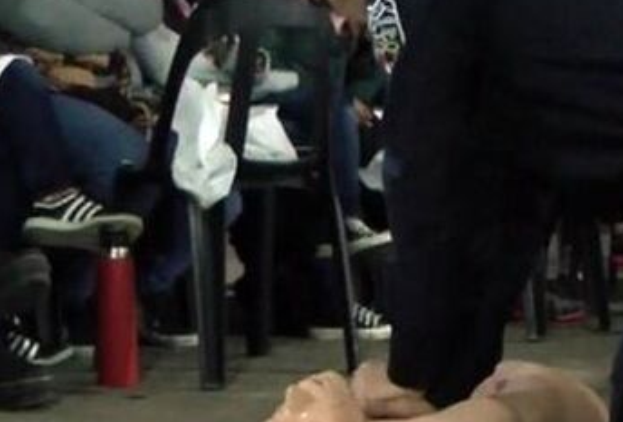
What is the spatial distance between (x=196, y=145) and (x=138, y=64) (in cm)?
80

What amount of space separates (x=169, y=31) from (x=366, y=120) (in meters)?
0.50

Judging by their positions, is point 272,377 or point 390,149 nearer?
point 390,149

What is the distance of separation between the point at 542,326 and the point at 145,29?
1.09 metres

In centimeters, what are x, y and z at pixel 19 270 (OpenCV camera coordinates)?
(-48, 10, 318)

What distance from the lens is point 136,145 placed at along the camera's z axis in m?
3.65

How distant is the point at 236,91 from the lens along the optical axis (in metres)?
3.39

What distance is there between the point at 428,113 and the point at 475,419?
1.21 ft

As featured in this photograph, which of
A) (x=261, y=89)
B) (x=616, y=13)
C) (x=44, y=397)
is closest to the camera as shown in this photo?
(x=616, y=13)

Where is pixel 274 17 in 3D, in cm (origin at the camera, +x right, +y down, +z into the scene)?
(-7, -34, 337)

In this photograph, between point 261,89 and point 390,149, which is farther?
point 261,89

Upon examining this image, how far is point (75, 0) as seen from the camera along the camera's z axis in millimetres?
3806

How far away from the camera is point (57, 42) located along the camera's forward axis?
3745 millimetres

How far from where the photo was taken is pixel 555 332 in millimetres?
4316

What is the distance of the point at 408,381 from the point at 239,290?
209 centimetres

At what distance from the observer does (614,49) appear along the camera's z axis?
6.42 ft

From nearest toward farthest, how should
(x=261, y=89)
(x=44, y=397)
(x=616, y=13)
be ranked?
(x=616, y=13) < (x=44, y=397) < (x=261, y=89)

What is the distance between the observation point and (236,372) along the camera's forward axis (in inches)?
145

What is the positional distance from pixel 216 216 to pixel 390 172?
147 cm

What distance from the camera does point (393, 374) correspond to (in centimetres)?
214

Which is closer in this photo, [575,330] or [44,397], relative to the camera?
[44,397]

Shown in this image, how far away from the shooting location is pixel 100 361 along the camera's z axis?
3525 mm

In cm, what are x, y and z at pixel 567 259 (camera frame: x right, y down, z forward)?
(66, 13, 489)
